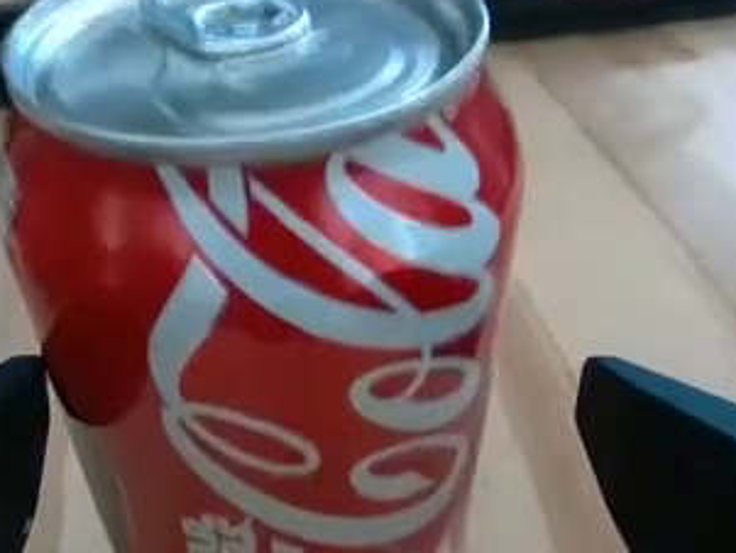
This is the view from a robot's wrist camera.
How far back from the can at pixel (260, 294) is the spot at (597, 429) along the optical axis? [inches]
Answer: 1.3 in
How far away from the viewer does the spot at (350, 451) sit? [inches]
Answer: 3.5 in
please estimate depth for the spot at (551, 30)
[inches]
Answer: 14.6 in
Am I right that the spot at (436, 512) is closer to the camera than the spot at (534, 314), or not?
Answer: Yes
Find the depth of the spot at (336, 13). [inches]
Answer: 3.5 in
